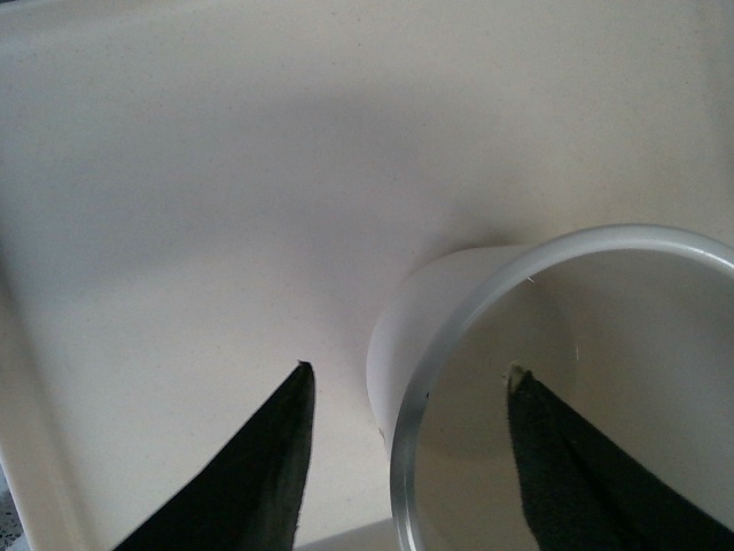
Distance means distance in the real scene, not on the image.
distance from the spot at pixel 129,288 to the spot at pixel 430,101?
About 0.125m.
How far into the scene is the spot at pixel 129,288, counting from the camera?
About 0.157m.
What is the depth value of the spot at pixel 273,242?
About 0.161m.
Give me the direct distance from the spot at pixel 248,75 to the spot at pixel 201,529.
About 0.146m.
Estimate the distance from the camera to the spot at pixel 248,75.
About 0.159m.
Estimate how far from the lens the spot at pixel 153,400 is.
About 0.158m.
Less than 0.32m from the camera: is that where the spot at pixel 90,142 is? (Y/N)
Y.
